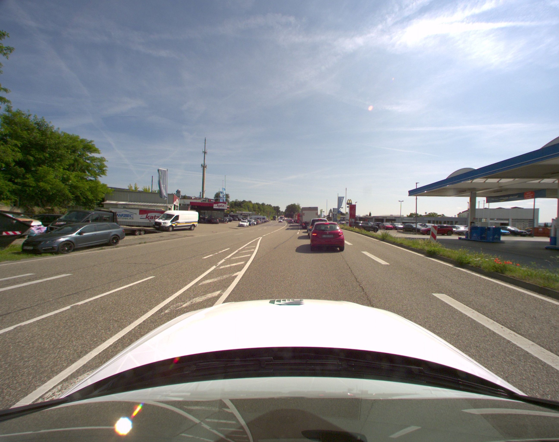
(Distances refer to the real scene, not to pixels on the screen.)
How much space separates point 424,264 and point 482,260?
1512mm

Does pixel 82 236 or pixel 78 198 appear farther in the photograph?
pixel 78 198

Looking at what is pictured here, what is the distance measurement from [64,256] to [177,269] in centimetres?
734

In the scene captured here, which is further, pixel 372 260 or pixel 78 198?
pixel 78 198

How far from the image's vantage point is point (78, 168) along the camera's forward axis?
24562 millimetres

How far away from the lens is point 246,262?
7765mm

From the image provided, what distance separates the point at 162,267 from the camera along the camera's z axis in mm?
7148

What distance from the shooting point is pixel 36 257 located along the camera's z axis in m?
9.53

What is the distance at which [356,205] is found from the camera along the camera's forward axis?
1442 inches

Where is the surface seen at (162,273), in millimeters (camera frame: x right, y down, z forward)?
(-3641, 1609, 6285)

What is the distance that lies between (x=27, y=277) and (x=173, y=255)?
4307mm

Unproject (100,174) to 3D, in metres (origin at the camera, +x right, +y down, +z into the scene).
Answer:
(-23.72, -5.76, 27.15)

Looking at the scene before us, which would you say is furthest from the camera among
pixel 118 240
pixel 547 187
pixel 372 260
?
pixel 547 187

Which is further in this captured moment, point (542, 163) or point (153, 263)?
point (542, 163)

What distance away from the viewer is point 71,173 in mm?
22210

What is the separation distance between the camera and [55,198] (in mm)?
21489

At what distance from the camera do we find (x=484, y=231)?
808 inches

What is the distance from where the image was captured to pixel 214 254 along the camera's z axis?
9.77 metres

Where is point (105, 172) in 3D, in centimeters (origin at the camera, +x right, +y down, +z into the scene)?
(-2390, -632, 2809)

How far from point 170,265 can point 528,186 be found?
28.5 metres

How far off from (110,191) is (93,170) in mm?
3230

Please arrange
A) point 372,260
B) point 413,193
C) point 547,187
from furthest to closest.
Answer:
1. point 413,193
2. point 547,187
3. point 372,260

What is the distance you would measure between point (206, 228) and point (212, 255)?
25002mm
